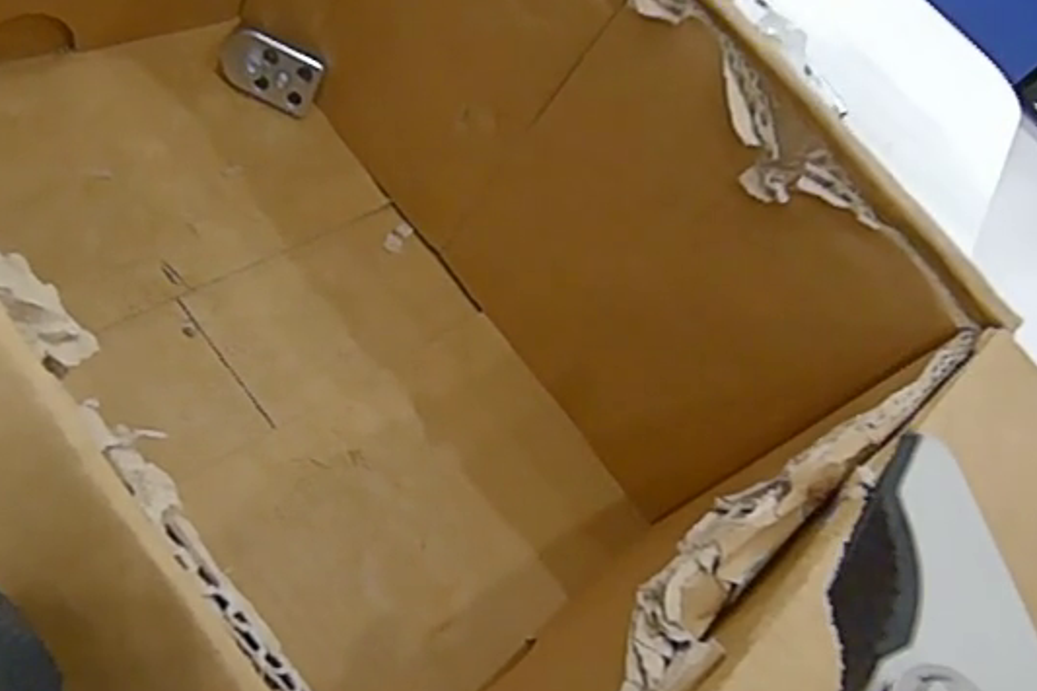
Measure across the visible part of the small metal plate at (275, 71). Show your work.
Actual span ≈ 4.6 cm
Opposite edges: (223, 48), (318, 93)
Span in the image = √((318 − 223)² + (93 − 48)²) = 105 px
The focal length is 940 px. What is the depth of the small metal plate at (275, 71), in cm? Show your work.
Depth = focal length × actual span / span in the image = 940 × 4.6 / 105 = 41.2 cm
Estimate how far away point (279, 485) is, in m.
0.327
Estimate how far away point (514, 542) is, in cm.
35.6
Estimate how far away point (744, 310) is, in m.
0.333
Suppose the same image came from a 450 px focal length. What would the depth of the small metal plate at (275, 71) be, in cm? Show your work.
Depth = focal length × actual span / span in the image = 450 × 4.6 / 105 = 19.7 cm
